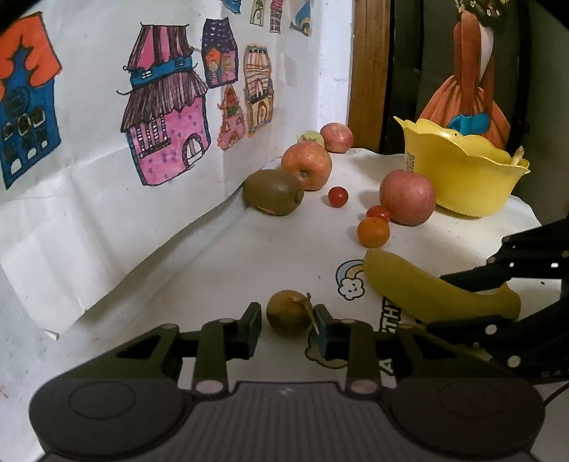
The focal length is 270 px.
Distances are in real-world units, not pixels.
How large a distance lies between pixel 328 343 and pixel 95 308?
0.137m

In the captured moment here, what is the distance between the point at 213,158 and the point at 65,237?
5.37 inches

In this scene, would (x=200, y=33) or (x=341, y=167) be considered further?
(x=341, y=167)

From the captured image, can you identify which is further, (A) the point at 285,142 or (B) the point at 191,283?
(A) the point at 285,142

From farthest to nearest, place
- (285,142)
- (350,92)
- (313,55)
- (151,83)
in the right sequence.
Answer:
(350,92)
(313,55)
(285,142)
(151,83)

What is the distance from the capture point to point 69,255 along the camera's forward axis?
0.327 ft

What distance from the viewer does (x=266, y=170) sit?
0.911 ft

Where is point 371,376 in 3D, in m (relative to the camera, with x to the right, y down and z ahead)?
(0.024, 0.036, 0.065)

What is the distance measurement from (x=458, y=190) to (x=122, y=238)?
346mm

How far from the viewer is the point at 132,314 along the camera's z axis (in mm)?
159

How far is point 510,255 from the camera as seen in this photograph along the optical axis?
0.139 m

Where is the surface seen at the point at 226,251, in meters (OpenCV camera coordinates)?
(-0.053, 0.004, 0.230)

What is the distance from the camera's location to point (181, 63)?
0.139 m

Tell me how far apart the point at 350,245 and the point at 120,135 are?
210 millimetres

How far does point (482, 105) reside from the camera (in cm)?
68.2

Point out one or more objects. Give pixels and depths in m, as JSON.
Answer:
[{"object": "small brown round fruit", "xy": [289, 313], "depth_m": 0.152}, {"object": "white tablecloth", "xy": [249, 256], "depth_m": 0.227}, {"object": "yellow bowl", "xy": [462, 178], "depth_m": 0.257}]

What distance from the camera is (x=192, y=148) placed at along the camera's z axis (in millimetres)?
178

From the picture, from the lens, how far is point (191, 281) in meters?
0.197
